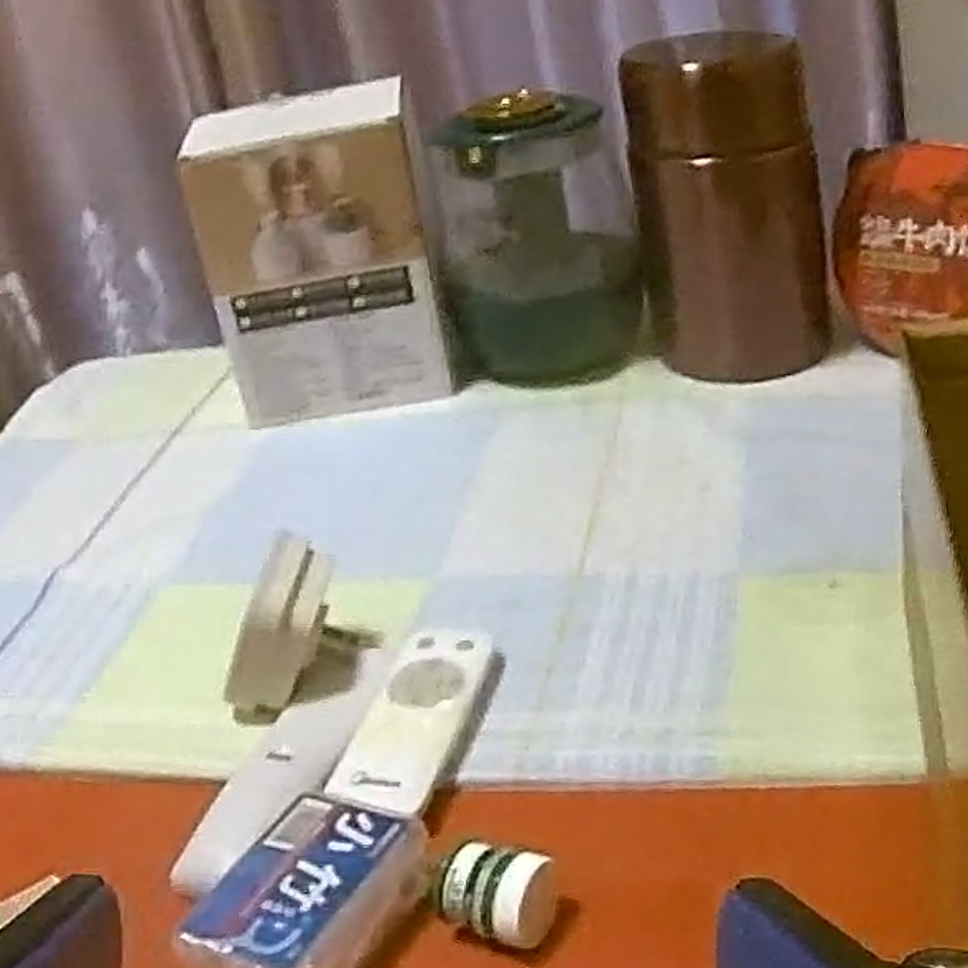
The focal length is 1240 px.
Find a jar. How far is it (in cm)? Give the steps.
Pixel: (537, 209)
Opposite edges: (524, 89), (554, 382)
Apparent size = √((554 − 524)² + (382 − 89)²) = 295 px
Real size ≈ 17.9 cm
Distance from the camera = focal length × real size / apparent size = 1240 × 17.9 / 295 = 75.2 cm
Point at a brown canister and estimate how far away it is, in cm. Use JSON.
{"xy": [720, 144], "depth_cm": 63.7}
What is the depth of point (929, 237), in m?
0.65
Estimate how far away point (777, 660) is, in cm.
49.8
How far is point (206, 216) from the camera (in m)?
0.69
